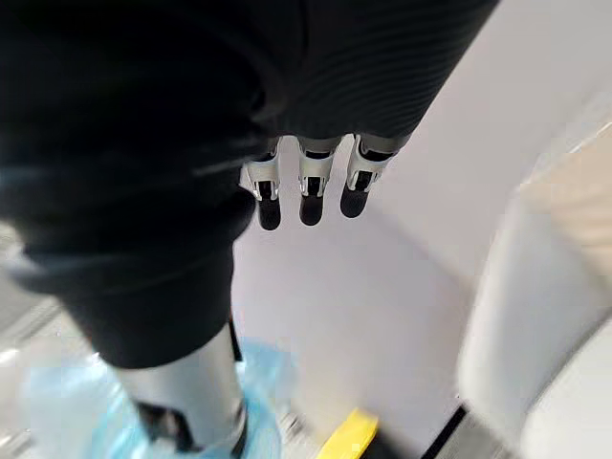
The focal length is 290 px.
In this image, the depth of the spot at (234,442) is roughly 7.1 cm.
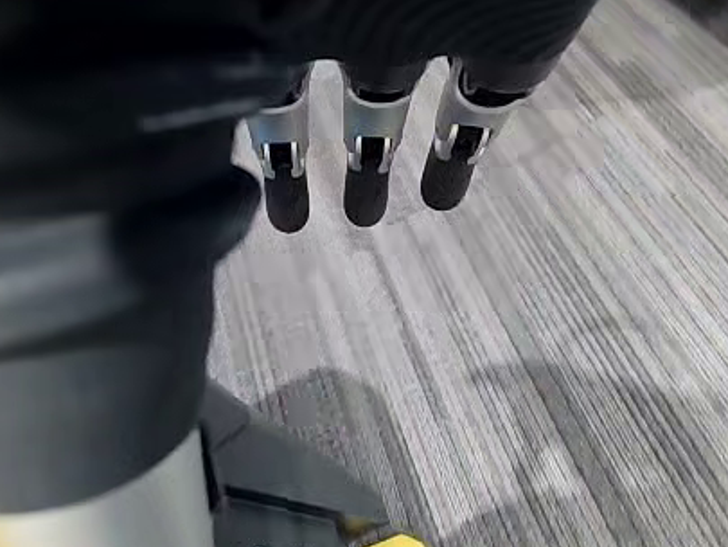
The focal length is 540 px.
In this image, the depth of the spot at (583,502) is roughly 51.6 cm.
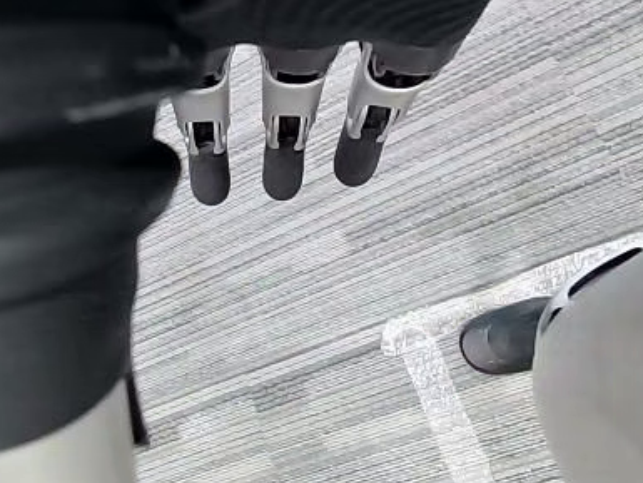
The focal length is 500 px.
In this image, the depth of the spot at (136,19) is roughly 4.4 cm.
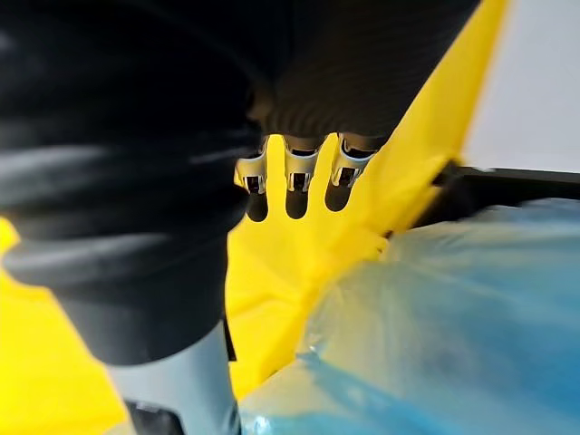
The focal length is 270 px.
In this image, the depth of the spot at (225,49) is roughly 4.3 cm.
